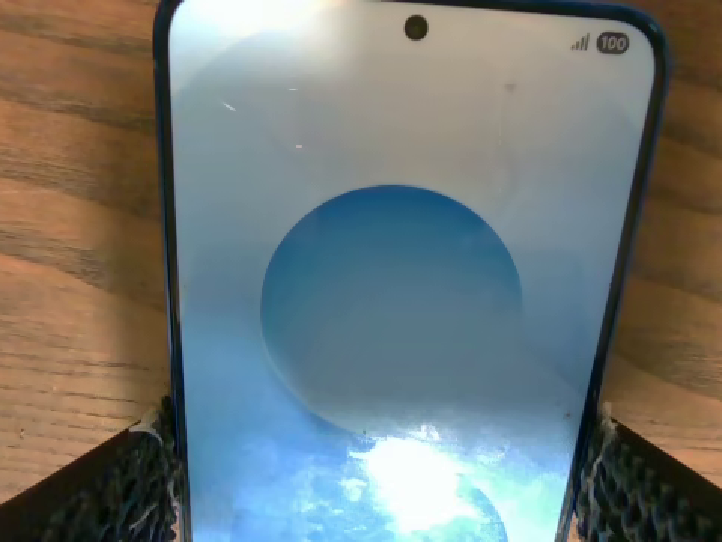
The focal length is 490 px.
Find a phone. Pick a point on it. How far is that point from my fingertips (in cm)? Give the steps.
Where the fingertips would meet: pixel (379, 445), depth ≈ 9.5 cm
Phone: pixel (408, 140), depth ≈ 7.0 cm
Ahead = object depth - fingertip depth = 7.0 - 9.5 = -2.5 cm
Right of the fingertips ≈ 0.4 cm
Down from the fingertips ≈ -5.2 cm
Total distance = sqrt(ahead^2 + right^2 + down^2) = sqrt((-2.5)^2 + 0.4^2 + (-5.2)^2) = 5.8 cm
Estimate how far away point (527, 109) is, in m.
0.069
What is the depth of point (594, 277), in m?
0.078
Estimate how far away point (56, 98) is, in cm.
7.8
